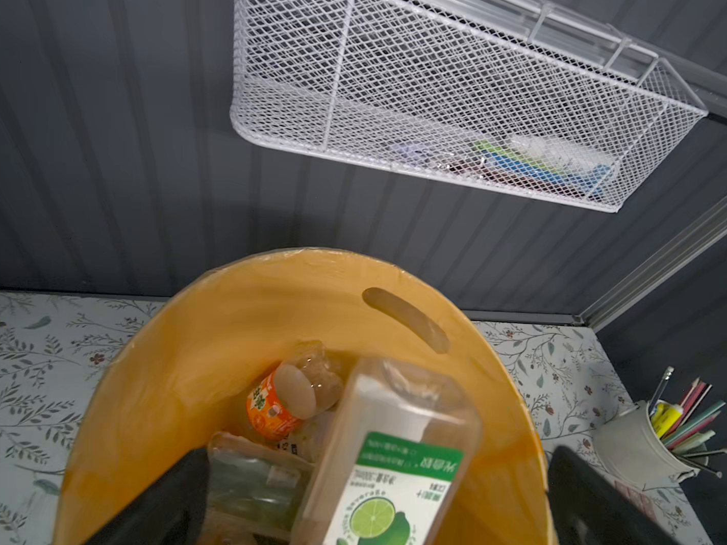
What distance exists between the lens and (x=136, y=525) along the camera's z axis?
0.230 feet

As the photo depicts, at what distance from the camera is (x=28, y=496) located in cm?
37.1

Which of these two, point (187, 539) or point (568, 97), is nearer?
point (187, 539)

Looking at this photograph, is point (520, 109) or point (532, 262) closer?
point (520, 109)

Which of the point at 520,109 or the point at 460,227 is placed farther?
the point at 460,227

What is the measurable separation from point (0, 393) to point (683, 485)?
41.46 inches

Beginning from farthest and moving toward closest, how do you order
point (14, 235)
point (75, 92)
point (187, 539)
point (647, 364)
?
point (647, 364), point (14, 235), point (75, 92), point (187, 539)

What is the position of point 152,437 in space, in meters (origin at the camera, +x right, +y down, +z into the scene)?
(-0.134, 0.098, 0.224)

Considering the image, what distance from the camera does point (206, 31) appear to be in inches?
12.24

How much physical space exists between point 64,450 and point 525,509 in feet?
1.575

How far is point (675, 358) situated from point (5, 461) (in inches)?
40.20

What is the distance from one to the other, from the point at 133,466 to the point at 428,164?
0.907 feet

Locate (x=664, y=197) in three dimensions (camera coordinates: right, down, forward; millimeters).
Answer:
(494, -116, 542)

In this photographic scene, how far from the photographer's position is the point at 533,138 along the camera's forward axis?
345 millimetres

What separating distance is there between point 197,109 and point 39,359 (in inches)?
14.27

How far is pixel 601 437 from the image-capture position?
57.1cm

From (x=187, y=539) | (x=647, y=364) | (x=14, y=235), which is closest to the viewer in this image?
(x=187, y=539)

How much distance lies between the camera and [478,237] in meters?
0.559

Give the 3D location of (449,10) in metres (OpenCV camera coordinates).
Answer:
(0.071, -0.200, 0.278)

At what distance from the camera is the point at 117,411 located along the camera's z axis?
0.177m

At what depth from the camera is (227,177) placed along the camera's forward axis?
1.387 feet

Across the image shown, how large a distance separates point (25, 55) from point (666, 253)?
963 millimetres

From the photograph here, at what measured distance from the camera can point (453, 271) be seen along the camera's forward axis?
0.620 m
